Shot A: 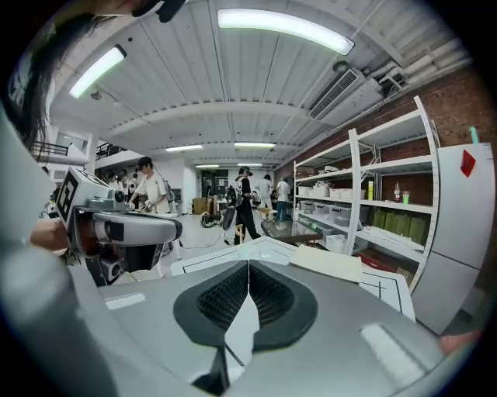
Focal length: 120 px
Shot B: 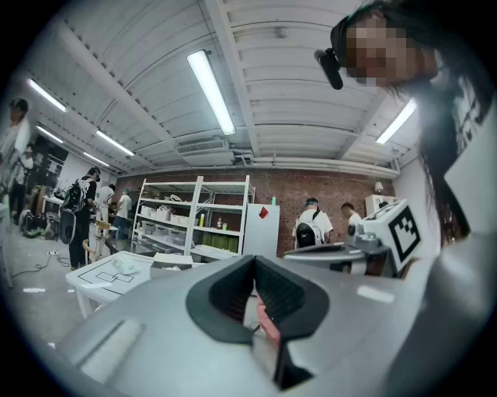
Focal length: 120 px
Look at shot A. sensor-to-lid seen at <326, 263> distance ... 0.34m
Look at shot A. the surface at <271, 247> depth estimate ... 0.65m
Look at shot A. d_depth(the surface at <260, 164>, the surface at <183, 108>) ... 3.45m
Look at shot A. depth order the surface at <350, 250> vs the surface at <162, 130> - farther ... the surface at <162, 130>
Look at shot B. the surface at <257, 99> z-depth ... 1.47m
